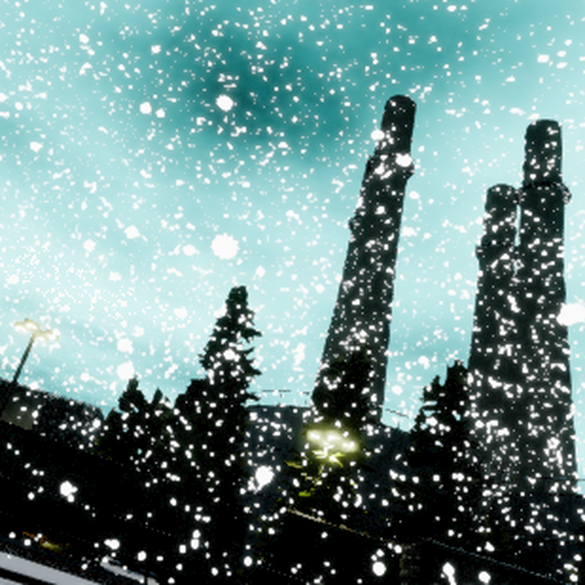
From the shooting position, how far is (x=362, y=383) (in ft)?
122

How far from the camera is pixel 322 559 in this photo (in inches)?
1121

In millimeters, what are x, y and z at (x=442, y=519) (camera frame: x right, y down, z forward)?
(7336, 11895, 35379)

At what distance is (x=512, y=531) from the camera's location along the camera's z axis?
4981 cm

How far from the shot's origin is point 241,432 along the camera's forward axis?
4291 centimetres

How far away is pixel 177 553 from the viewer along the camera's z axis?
26.6m

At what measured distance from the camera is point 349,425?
121 feet

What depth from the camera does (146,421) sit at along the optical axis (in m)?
48.8

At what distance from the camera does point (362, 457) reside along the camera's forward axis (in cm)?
3636

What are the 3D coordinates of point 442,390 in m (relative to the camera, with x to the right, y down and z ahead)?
(8.27, 5.67, 39.00)

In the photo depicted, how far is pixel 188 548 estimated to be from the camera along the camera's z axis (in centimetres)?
2691
